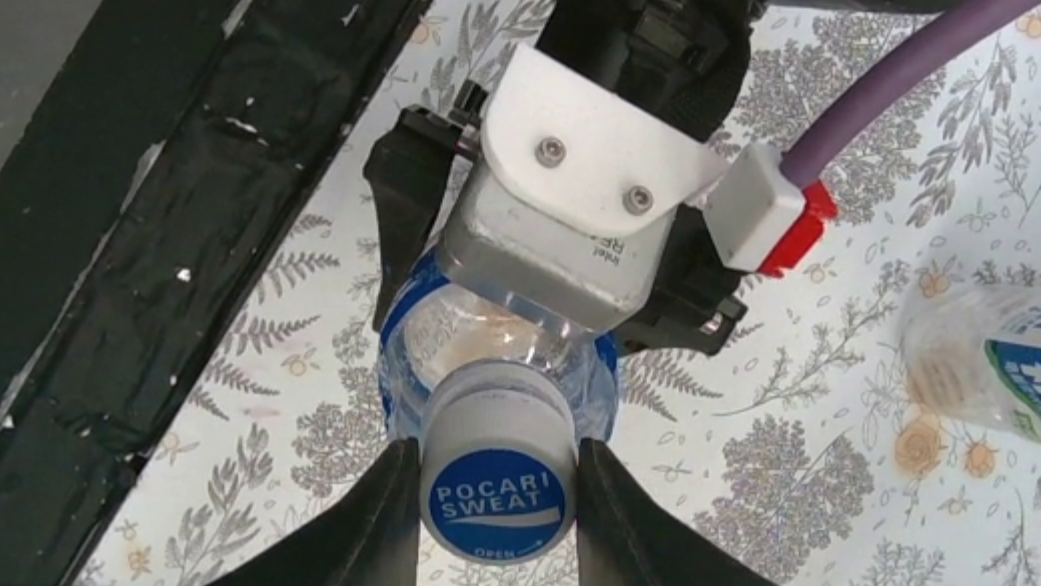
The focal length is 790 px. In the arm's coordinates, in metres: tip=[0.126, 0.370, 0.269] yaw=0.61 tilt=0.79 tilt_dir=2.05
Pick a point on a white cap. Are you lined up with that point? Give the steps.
White cap: at (497, 437)
Where the gripper would land if lowered straight down: (501, 457)
Gap right in the picture ≈ -0.002 m
Gap up in the picture ≈ 0.006 m
Picture right, in the arm's axes = (cos(yaw), sin(yaw)) = (cos(0.61), sin(0.61)) = (0.820, 0.573)
Picture up, in the arm's axes = (-sin(yaw), cos(yaw)) = (-0.573, 0.820)
Move = gap right × picture right + gap up × picture up = -0.002 × (0.820, 0.573) + 0.006 × (-0.573, 0.820) = (-0.005, 0.004) m
New position = tip + move = (0.126, 0.370) + (-0.005, 0.004) = (0.121, 0.374) m
Distance to move = √((-0.005)² + 0.004²) = 0.006 m
Lined up (within 0.02 m)? 0.006 < 0.02, so yes
